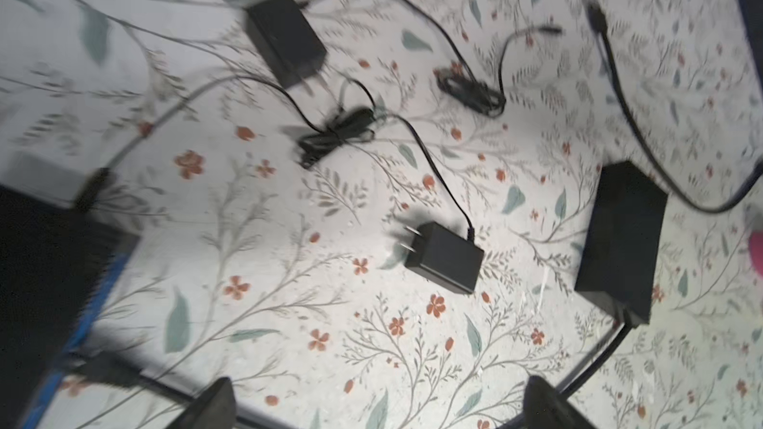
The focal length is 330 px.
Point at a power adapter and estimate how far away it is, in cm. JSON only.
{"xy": [443, 256], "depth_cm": 23.5}
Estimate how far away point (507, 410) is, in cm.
26.2
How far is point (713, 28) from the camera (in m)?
0.508
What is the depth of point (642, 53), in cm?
42.3
